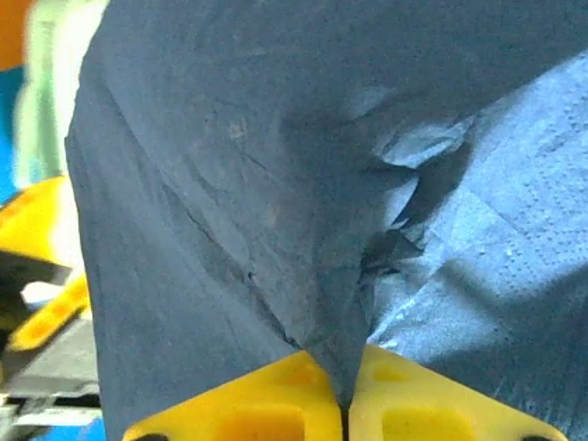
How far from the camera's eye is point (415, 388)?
7.6 cm

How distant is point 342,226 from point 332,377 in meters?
0.022

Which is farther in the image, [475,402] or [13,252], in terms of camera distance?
[13,252]

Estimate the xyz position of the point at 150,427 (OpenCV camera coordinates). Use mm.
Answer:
(-17, 25, 69)

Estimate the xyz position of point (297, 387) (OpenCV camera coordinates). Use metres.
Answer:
(0.001, 0.023, 0.078)

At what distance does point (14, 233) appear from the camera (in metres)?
0.339

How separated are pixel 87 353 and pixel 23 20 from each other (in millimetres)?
476

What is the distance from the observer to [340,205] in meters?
0.087

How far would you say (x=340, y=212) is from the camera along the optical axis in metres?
0.087

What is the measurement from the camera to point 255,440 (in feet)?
0.246

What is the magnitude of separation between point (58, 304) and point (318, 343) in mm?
211

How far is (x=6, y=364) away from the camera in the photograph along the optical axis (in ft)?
0.841

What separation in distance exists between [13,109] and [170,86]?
1.882ft

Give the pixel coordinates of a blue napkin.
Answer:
(381, 123)

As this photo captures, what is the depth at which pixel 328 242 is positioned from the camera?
0.085 metres

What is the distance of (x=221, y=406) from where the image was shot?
7.4cm

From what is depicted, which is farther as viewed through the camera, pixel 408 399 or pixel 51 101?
pixel 51 101

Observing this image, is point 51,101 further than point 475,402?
Yes
